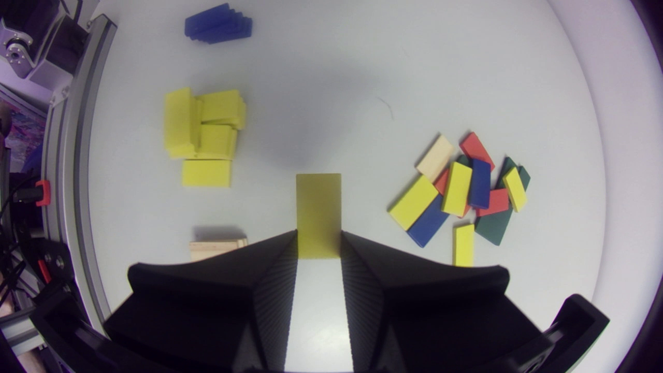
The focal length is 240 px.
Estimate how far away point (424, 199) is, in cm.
17.6
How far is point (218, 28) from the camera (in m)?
0.158
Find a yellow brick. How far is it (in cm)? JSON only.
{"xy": [318, 185], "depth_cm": 12.4}
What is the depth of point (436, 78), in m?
0.191
